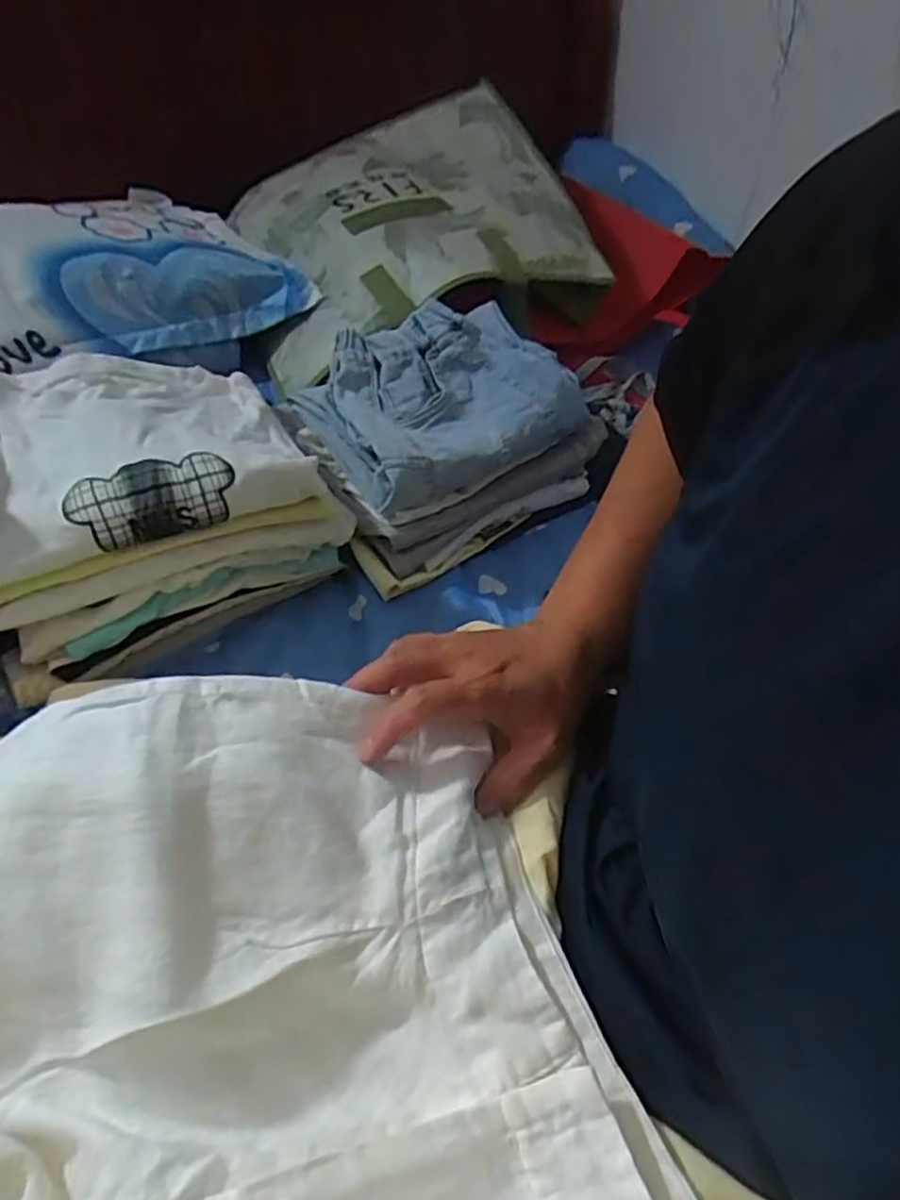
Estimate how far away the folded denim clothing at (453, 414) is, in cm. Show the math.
Edge pixels: (319, 462), (529, 341)
Real size ~ 23.7 cm
Apparent size = sqrt((529 - 319)**2 + (462 - 341)**2) = 242 px
Focal length ~ 700 px
Depth = focal length * real size / apparent size = 700 * 23.7 / 242 = 68.6 cm
